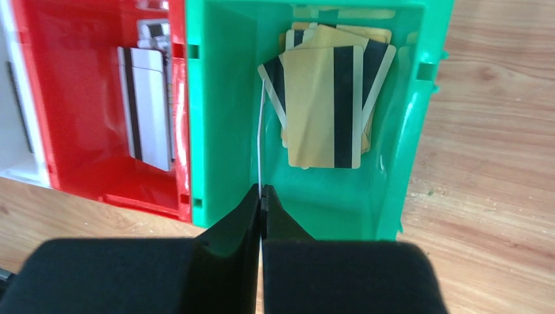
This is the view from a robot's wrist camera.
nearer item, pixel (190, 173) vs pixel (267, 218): pixel (267, 218)
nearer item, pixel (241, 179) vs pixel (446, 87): pixel (446, 87)
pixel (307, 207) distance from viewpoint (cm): 24
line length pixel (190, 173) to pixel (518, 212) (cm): 23
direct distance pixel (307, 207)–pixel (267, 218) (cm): 15
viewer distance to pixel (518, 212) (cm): 20
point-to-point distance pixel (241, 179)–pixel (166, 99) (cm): 9
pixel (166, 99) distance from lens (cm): 23
